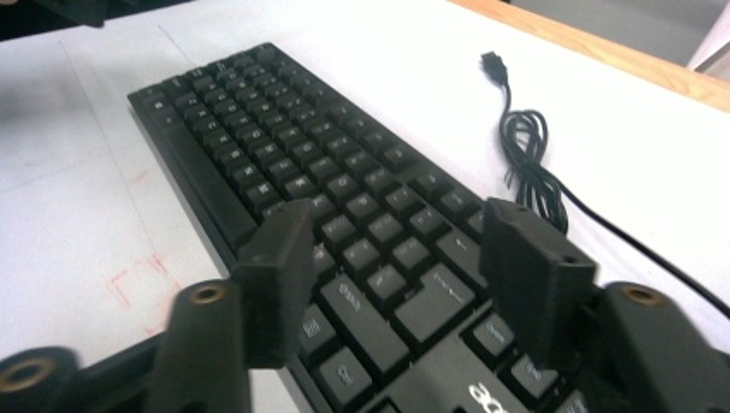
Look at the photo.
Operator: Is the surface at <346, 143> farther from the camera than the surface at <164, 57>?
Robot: No
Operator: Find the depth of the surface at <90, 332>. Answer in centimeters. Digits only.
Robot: 17.6
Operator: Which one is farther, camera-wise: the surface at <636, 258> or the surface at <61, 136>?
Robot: surface at <61, 136>
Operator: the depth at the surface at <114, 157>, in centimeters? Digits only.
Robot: 26.1
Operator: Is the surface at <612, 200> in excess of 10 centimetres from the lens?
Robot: Yes
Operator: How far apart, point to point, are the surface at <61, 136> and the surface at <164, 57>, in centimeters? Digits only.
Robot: 12.4
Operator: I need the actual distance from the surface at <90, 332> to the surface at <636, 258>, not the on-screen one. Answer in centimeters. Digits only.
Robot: 28.1
